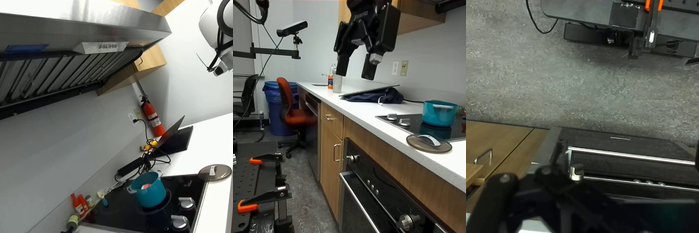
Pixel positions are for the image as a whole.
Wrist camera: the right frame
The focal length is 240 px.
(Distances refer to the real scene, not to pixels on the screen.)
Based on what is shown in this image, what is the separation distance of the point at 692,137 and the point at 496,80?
3.261ft

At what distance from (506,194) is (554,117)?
1.07 m

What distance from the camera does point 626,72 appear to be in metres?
1.13

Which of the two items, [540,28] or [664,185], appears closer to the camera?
[664,185]

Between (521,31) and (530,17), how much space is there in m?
0.07

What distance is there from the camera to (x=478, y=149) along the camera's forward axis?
2.375 feet

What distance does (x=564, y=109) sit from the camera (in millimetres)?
1159

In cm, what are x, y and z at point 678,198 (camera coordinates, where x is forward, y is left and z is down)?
(51.2, -20.9, 17.8)

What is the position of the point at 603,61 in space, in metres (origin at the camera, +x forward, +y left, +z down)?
(1.126, -0.098, -0.261)

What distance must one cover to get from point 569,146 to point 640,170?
195 millimetres

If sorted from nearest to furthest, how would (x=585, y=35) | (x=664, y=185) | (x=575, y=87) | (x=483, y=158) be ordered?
(x=664, y=185)
(x=483, y=158)
(x=585, y=35)
(x=575, y=87)

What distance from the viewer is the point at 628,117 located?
115.9cm

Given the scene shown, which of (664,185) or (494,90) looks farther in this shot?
(494,90)

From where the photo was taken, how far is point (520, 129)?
40.22 inches

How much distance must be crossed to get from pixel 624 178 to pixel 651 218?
0.53 meters

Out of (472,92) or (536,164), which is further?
(472,92)

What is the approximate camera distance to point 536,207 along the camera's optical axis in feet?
0.38

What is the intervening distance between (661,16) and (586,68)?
0.72 metres

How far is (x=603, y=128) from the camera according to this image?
1.17 meters

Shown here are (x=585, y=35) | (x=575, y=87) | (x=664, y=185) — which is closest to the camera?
(x=664, y=185)

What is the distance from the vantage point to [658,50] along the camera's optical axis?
1.07 m

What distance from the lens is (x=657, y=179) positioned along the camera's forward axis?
59.0cm

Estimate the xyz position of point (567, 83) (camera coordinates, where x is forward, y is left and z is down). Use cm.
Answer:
(114.1, 7.4, -16.1)
